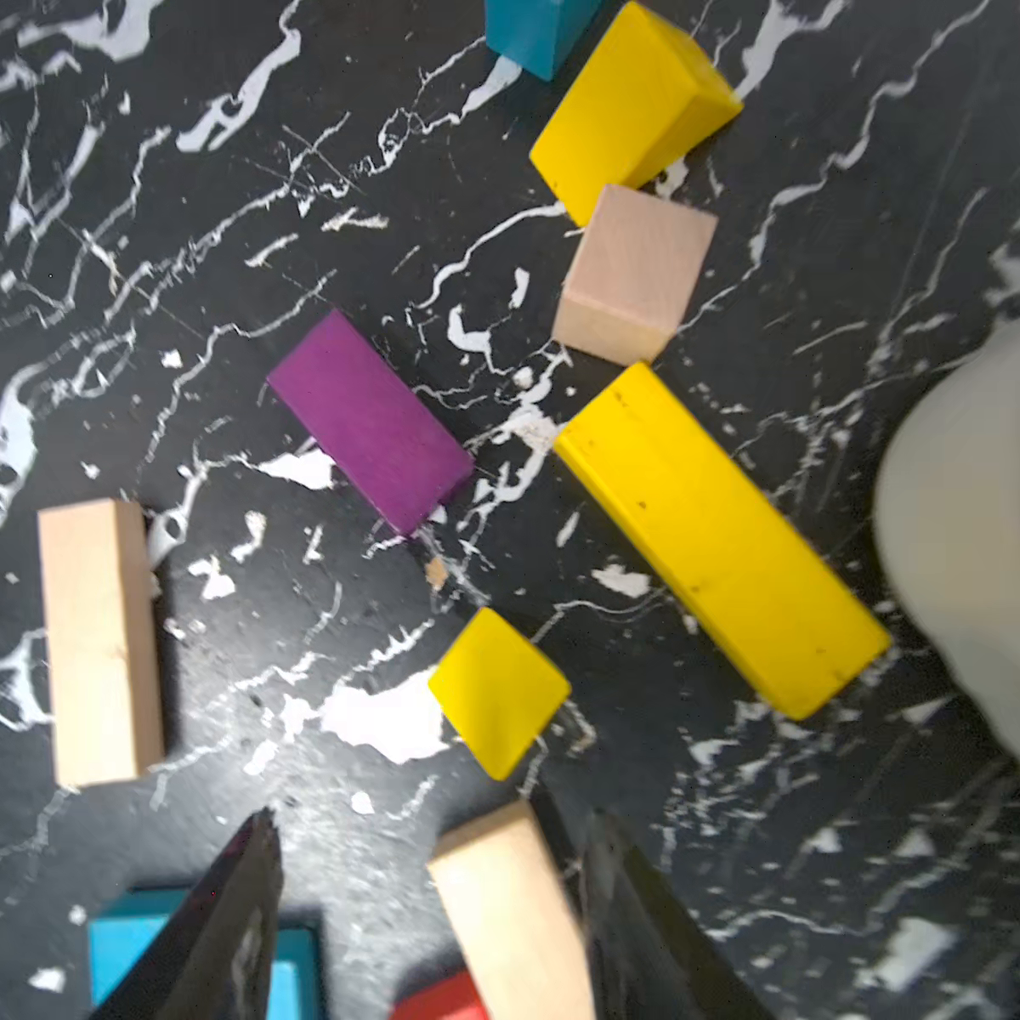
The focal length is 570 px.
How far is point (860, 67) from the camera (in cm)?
16.3
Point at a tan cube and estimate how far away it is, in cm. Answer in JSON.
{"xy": [634, 270], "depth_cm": 13.7}
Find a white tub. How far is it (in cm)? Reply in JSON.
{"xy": [979, 518], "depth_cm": 11.3}
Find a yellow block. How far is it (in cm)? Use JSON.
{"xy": [781, 614], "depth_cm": 14.1}
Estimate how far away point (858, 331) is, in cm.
15.8
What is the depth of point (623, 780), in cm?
15.7
